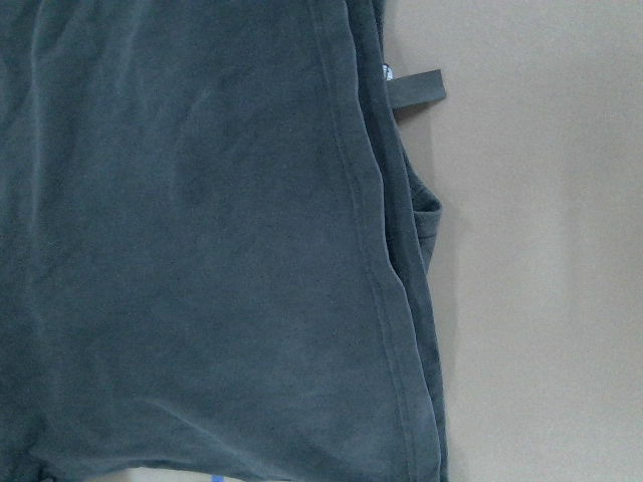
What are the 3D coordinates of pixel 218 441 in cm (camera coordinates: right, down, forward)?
(-7.2, 13.9, 32.0)

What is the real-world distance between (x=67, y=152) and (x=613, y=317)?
365 millimetres

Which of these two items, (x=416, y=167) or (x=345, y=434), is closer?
(x=416, y=167)

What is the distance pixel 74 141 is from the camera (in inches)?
12.87

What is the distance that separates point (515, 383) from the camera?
0.904 ft

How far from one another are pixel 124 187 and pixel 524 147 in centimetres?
25.9

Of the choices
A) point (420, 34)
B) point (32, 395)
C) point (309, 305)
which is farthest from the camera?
point (32, 395)

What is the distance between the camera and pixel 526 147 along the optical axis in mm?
259

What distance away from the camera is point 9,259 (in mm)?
355

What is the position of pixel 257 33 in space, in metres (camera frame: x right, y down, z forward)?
(-0.040, -0.127, 0.285)

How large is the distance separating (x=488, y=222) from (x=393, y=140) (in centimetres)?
7.3

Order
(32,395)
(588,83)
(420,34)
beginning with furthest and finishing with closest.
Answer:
(32,395)
(420,34)
(588,83)

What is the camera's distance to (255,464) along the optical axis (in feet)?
1.050

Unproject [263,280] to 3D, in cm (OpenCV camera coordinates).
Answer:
(-3.8, 2.7, 30.1)

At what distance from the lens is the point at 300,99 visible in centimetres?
28.2

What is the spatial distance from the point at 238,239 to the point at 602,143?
0.218 m

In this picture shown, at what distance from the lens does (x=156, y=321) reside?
323 mm

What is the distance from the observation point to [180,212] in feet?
1.028

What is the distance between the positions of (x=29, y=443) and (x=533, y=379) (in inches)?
15.06

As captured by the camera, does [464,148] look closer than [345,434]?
Yes

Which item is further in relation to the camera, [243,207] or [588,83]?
[243,207]

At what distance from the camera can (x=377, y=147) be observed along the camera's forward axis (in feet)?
0.881

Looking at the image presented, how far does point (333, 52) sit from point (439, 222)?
11.8 centimetres
